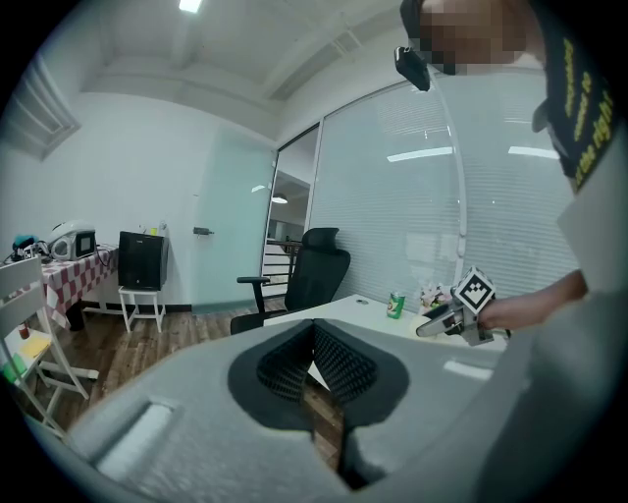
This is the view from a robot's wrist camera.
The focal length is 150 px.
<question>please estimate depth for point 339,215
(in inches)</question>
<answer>43.2 inches</answer>
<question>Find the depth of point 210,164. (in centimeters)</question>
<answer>142.4 centimeters</answer>
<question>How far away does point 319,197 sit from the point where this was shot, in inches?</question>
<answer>49.5 inches</answer>
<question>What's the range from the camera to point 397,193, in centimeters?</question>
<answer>78.6 centimeters</answer>
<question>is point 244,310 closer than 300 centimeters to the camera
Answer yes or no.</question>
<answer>yes</answer>
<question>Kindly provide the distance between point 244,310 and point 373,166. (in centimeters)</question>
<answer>222.5 centimeters</answer>
